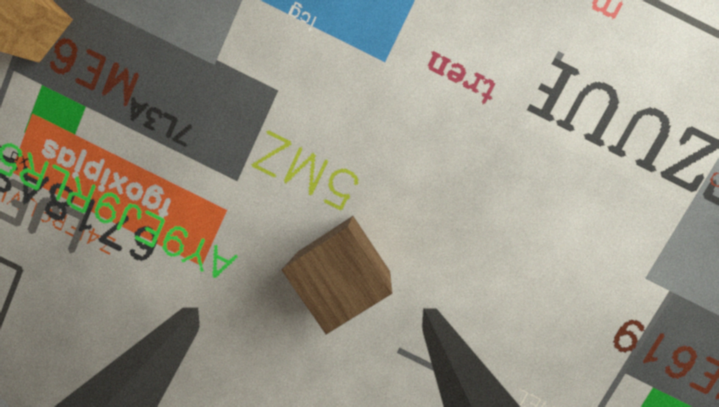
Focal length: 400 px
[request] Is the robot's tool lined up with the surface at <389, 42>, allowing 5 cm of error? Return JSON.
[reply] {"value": false}
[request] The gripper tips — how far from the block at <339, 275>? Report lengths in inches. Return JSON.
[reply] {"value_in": 1}
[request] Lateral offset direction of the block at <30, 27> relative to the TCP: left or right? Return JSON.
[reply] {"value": "left"}
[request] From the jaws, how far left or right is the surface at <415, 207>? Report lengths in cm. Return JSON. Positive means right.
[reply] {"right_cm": 4}
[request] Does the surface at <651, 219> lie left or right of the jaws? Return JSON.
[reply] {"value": "right"}
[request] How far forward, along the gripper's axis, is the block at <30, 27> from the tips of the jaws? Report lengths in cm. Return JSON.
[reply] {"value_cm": 7}
